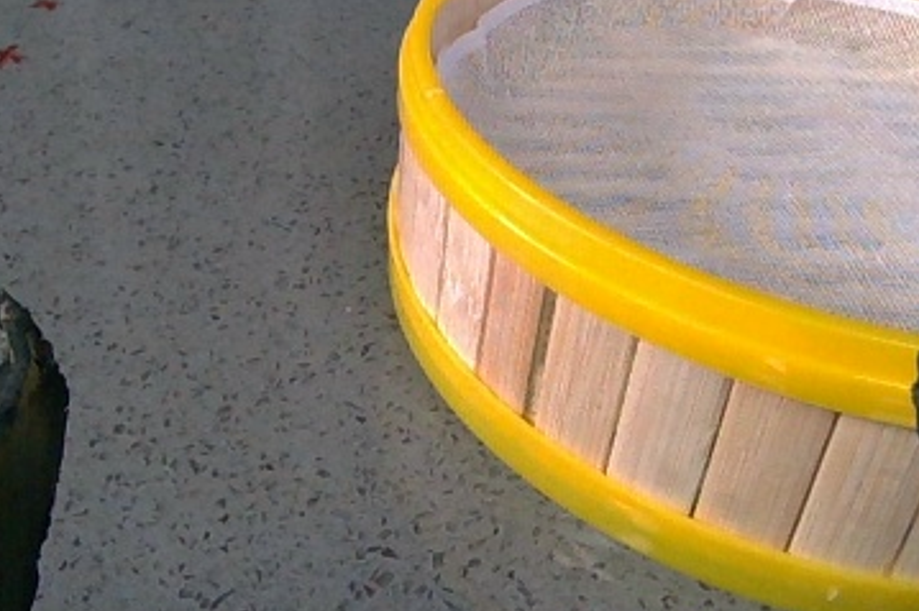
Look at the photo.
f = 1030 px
For the fingertips to be even with the steamer basket at pixel 725,333, the arm must advance 6.0 cm.
With respect to the fingers, the steamer basket at pixel 725,333 is located on the right.
